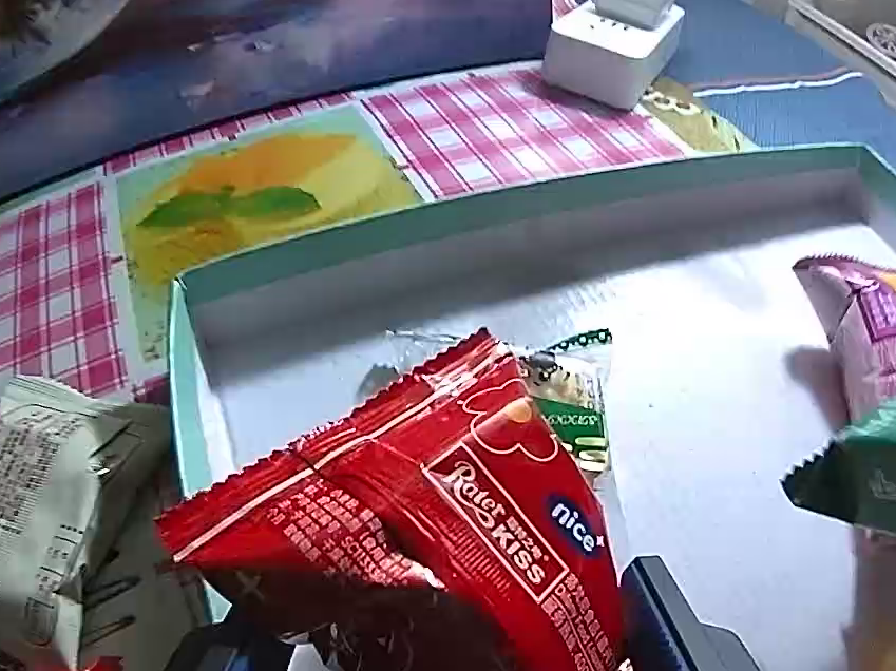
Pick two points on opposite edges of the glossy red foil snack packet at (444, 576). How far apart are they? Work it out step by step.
Real span: about 5.4 cm
Edge pixels: (329, 664), (580, 474)
Span in the image = sqrt((580 - 329)^2 + (664 - 474)^2) = 315 px
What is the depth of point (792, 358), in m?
0.200
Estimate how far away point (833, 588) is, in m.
0.155
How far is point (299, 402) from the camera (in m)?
0.182
